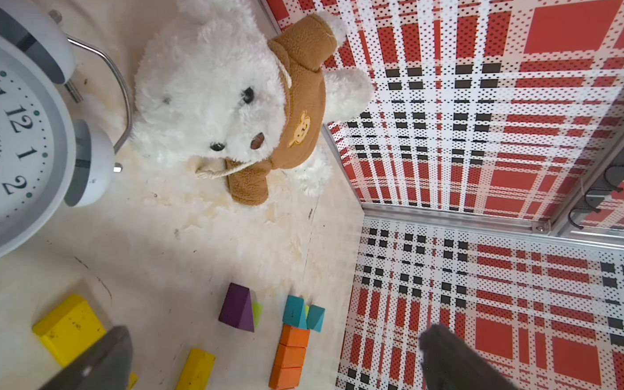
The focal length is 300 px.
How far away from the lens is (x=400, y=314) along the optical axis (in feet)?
2.804

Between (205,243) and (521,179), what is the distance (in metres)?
0.653

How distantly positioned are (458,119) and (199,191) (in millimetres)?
476

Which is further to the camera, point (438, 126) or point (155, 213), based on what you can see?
point (438, 126)

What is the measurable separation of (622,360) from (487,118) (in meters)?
0.561

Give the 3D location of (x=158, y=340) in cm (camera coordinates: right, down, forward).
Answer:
(-14.3, 12.6, 26.9)

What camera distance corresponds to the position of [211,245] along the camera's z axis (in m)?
0.323

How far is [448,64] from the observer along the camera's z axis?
1.509ft

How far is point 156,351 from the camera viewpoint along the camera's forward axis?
268 millimetres

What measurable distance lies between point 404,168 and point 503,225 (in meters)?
0.307

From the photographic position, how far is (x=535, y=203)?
0.741 m

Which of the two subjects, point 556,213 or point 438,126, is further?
point 556,213

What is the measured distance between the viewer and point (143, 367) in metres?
0.257

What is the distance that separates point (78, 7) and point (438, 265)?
2.961 feet

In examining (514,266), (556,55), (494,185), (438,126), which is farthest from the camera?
(514,266)

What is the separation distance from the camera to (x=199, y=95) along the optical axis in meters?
0.191

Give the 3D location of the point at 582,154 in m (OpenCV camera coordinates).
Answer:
(0.450, -0.067, 0.561)

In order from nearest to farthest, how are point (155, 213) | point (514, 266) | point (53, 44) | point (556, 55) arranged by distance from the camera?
point (53, 44) < point (155, 213) < point (556, 55) < point (514, 266)

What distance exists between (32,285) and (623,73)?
63.4 cm

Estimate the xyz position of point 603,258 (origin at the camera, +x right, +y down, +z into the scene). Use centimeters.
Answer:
(65.4, 13.0, 77.8)

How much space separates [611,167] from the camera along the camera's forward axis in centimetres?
50.2

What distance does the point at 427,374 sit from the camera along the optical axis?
10.0 cm
